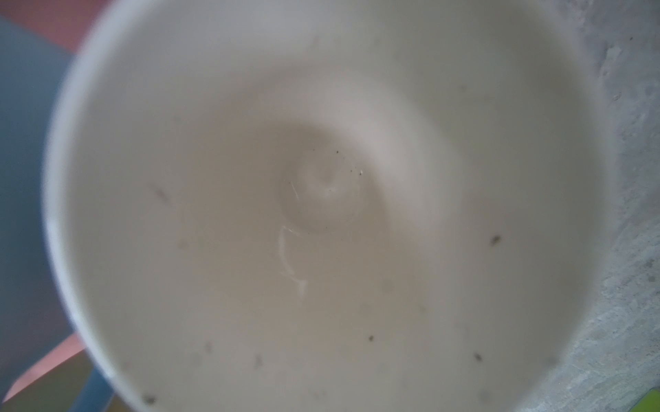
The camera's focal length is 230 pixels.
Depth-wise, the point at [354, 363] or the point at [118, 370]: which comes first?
point at [118, 370]
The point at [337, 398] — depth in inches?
2.4
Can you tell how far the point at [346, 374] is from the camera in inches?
2.9
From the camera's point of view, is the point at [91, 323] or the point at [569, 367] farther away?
point at [569, 367]
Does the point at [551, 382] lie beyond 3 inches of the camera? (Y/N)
Y
